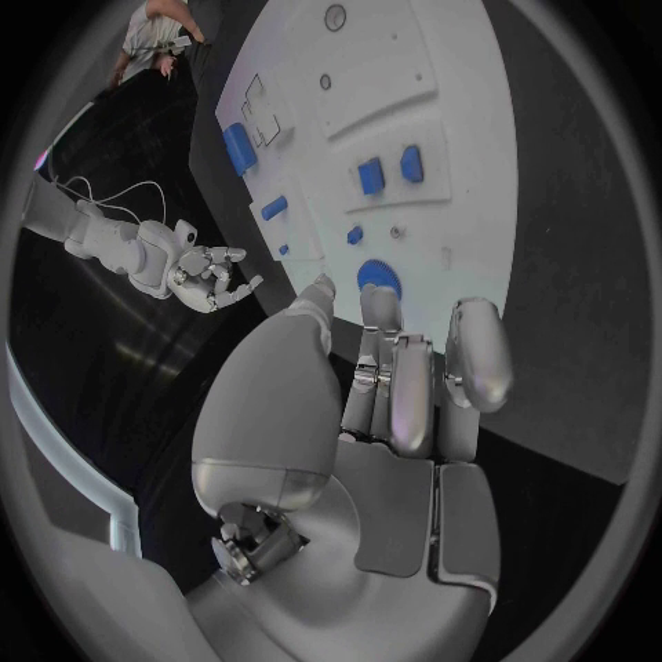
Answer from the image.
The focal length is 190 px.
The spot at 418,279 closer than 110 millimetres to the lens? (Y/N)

N.

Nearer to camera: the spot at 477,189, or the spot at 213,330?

The spot at 477,189.

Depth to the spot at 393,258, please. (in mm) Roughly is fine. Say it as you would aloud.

One hundred eighty-eight millimetres.

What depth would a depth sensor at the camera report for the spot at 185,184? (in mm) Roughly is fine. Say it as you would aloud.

Eight hundred fifty-seven millimetres.

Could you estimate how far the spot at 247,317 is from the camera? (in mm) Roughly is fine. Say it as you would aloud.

One thousand seventy-one millimetres.

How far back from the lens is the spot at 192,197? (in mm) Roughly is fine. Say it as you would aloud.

Nine hundred eight millimetres.

